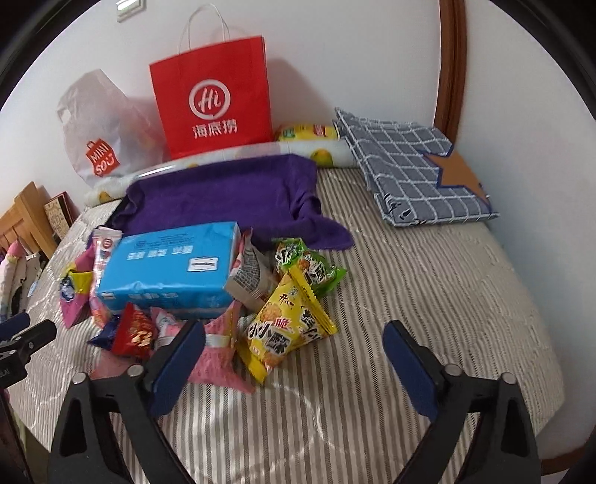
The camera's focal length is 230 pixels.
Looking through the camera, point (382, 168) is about 12.4 inches away.
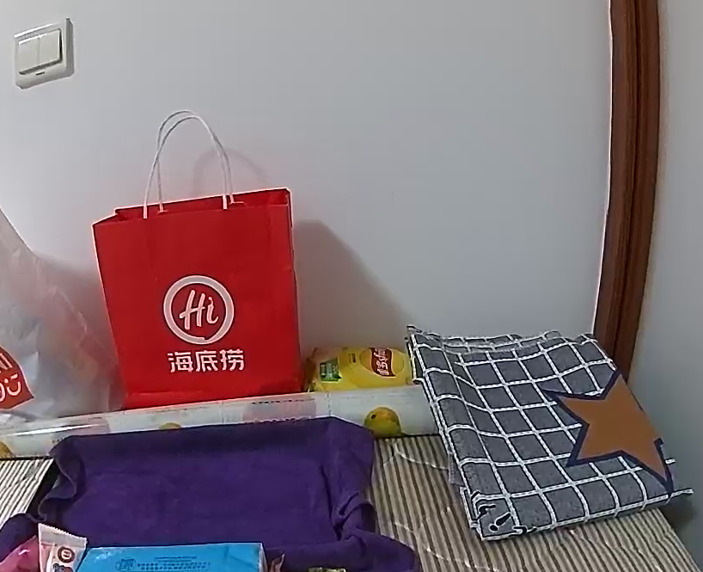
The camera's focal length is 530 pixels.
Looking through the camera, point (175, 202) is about 25.2 inches away.
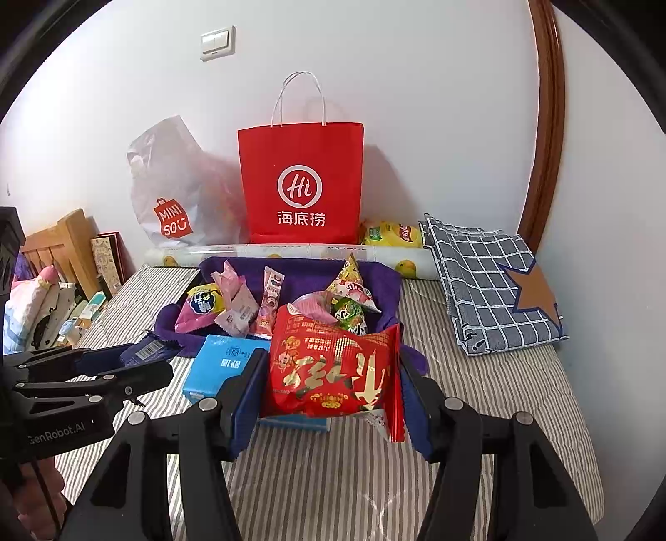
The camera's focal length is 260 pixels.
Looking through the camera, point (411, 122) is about 17.7 inches away.
